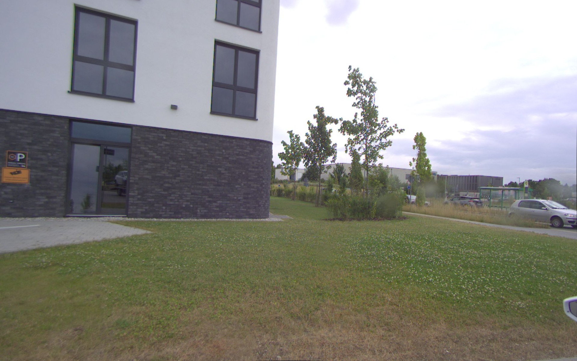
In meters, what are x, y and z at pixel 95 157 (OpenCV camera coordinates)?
(-6.09, -0.75, 9.23)

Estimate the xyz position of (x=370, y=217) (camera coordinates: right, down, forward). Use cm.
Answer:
(317, 134, 1180)

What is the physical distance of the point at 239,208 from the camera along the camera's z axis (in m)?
10.9

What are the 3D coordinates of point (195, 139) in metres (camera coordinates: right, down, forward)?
(-3.28, -1.42, 10.20)

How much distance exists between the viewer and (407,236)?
765 cm

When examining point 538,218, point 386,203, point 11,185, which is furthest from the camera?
point 538,218

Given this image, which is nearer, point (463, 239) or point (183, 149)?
point (463, 239)

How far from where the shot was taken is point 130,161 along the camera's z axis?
9.49 m

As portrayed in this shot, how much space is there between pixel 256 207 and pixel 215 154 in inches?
95.8

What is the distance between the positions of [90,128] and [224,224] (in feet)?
16.8

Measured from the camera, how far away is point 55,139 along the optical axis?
8645 mm

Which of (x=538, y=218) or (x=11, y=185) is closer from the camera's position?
(x=11, y=185)

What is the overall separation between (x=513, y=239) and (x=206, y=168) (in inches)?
371

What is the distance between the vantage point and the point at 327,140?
20498 millimetres

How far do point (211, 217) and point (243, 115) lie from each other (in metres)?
3.77

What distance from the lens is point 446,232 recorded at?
8.62 m

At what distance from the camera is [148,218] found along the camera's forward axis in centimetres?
936

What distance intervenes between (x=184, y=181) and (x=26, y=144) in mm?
4334

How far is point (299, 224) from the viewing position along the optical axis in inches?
378

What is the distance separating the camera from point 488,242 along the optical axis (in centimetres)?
730

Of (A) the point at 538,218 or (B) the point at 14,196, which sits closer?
(B) the point at 14,196

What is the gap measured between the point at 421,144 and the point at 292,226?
18.1 meters

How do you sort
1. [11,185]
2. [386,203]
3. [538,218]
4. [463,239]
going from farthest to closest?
1. [538,218]
2. [386,203]
3. [11,185]
4. [463,239]
